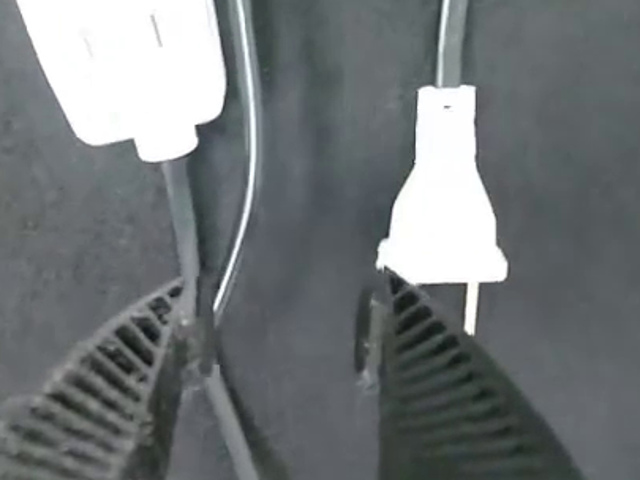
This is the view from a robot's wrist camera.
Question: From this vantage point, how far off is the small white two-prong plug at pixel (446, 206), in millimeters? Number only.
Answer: 148

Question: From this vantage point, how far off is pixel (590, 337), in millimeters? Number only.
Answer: 175

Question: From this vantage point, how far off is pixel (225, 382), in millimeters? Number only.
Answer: 175

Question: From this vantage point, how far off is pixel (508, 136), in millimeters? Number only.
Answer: 150

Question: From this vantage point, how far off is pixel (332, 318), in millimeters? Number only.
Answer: 168

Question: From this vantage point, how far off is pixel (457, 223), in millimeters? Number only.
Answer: 149

